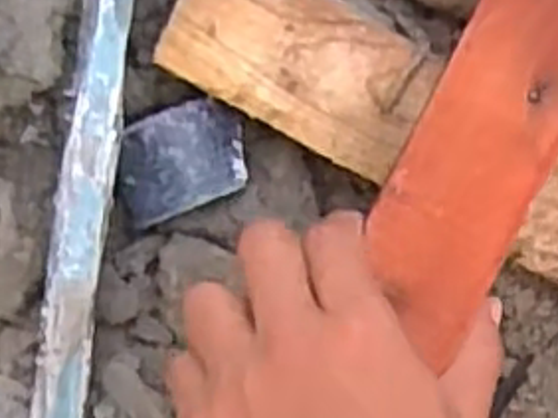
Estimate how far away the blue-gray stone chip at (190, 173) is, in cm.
48.2
